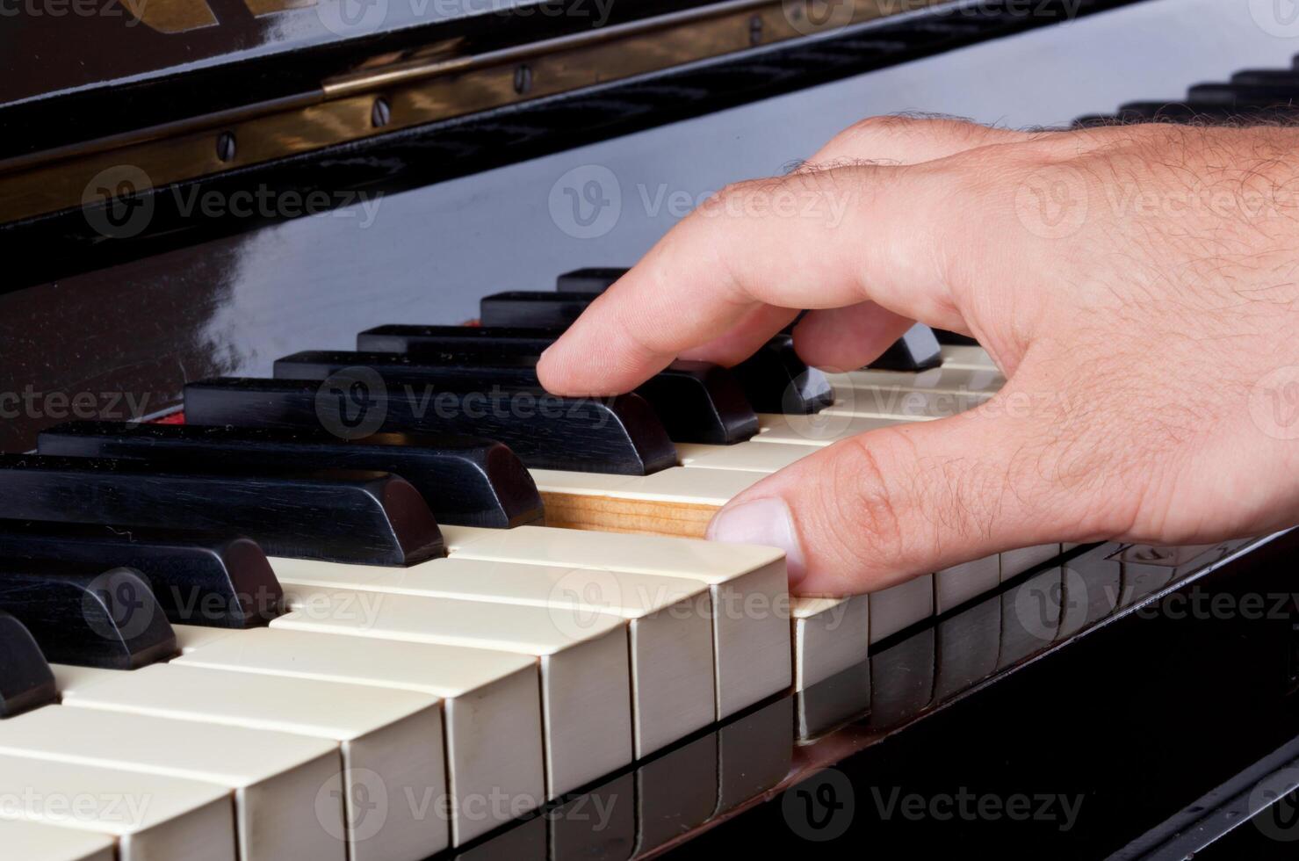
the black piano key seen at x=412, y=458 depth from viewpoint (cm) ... 38.2
